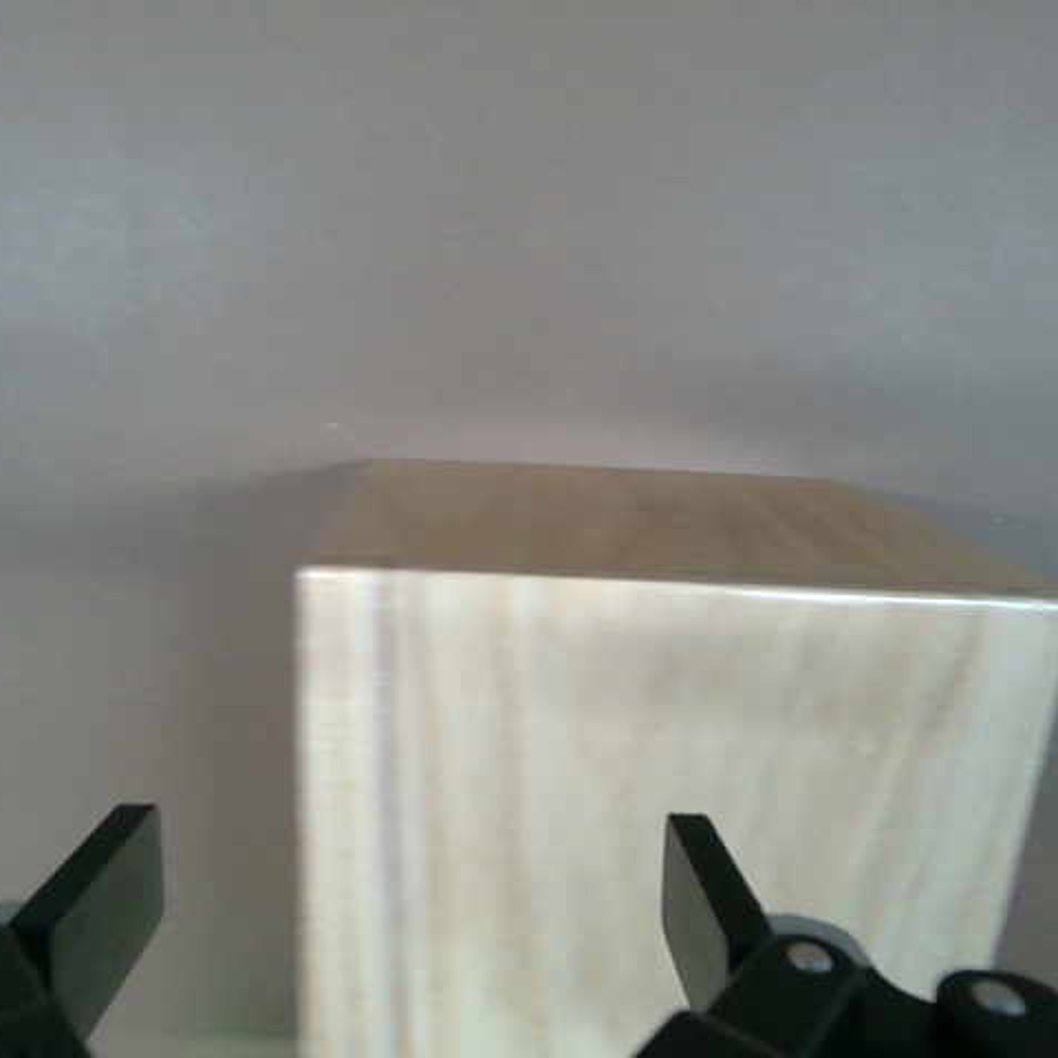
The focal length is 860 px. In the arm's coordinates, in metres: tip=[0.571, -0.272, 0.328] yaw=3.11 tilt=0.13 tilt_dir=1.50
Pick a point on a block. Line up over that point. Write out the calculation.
Block: at (556, 655)
Where the gripper would land: (438, 641)
Offset right in the image ≈ 0.040 m
Offset up in the image ≈ -0.006 m
Image right, in the arm's axes = (cos(yaw), sin(yaw)) = (cos(3.11), sin(3.11)) = (-1.000, 0.032)
Image up, in the arm's axes = (-sin(yaw), cos(yaw)) = (-0.032, -1.000)
Move = offset right × image right + offset up × image up = 0.040 × (-1.000, 0.032) + (-0.006) × (-0.032, -1.000) = (-0.040, 0.007) m
Target = tip + move = (0.571, -0.272) + (-0.040, 0.007) = (0.531, -0.265) m
Distance to move = √((-0.040)² + 0.007²) = 0.041 m
Lined up to begin with (within 0.02 m)? 0.041 ≥ 0.02, so no
